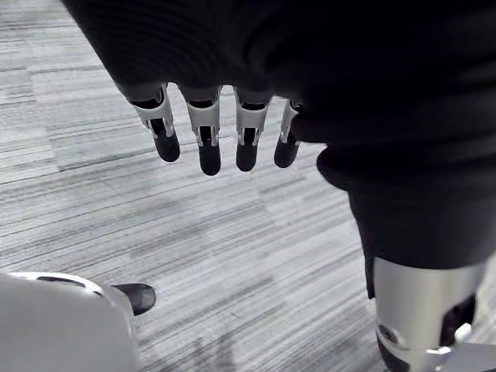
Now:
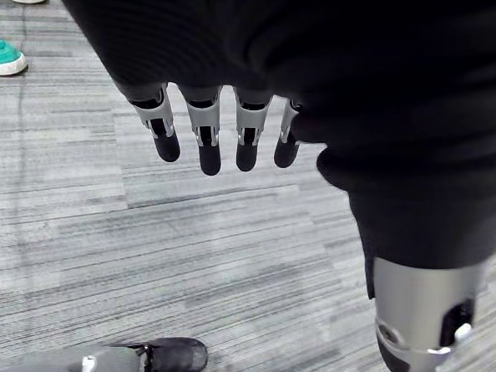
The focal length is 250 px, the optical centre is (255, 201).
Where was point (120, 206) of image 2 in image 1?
[51, 169]
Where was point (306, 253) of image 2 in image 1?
[245, 201]
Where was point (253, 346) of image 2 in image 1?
[197, 283]
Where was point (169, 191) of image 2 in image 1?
[102, 151]
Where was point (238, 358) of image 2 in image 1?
[184, 294]
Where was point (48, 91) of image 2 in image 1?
out of view
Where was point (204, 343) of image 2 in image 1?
[152, 285]
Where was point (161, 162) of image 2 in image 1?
[90, 122]
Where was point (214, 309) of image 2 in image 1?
[159, 257]
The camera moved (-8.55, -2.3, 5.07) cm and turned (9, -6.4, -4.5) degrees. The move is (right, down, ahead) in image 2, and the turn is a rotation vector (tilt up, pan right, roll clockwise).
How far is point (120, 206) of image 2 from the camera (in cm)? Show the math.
Match in image 1: (51, 169)
Lens distortion: small
Without the rotation = (51, 169) rotated by (-9, 6.4, 4.5) degrees = (97, 196)
Shift in x = 97 − 120 = -23 px
Pixels from centre = 97 − 255 = -158 px
Depth = (focal length × move right − pixels from centre × move ahead) / shift = (250 × (-8.55) − (-158) × 5.07) / (-23) = (-2137.5 − (-801.06)) / (-23) = -1336.44 / (-23) = 58.1 cm
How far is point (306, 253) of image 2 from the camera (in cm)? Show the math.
Match in image 1: (245, 201)
Lens distortion: small
Without the rotation = (245, 201) rotated by (-9, 6.4, 4.5) degrees = (272, 241)
Shift in x = 272 − 306 = -34 px
Pixels from centre = 272 − 255 = 17 px
Depth = (focal length × move right − pixels from centre × move ahead) / shift = (250 × (-8.55) − 17 × 5.07) / (-34) = (-2137.5 − 86.19) / (-34) = -2223.69 / (-34) = 65.4 cm
